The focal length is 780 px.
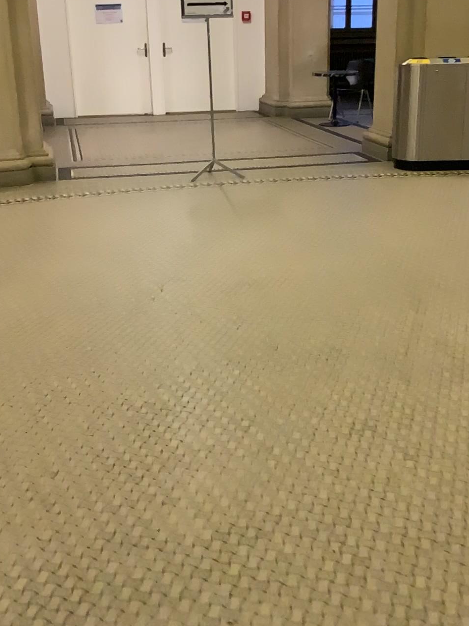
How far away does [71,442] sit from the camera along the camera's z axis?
2734mm

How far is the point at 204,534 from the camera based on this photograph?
2241 millimetres

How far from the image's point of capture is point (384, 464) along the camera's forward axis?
2.55 meters

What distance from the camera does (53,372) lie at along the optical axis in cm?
325

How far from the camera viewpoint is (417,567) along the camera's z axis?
2.07 metres

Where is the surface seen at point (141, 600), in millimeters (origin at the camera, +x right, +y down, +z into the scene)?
(-230, 711, 1996)

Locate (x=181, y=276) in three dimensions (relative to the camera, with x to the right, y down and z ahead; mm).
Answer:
(-291, -203, 4348)

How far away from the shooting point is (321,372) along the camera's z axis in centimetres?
319

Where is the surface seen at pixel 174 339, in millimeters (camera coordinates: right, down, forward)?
(-269, 116, 3542)

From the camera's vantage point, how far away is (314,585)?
2.02 meters

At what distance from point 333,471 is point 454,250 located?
8.38 feet

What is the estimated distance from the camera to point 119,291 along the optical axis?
4.14 metres

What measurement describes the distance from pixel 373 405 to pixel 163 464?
0.83m

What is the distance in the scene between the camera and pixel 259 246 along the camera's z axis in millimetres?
4834
